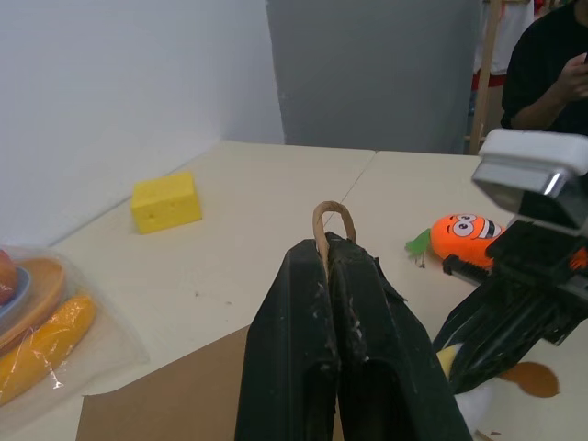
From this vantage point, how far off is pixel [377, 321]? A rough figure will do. 62 mm
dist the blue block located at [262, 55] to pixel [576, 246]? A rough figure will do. Not in view
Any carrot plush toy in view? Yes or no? Yes
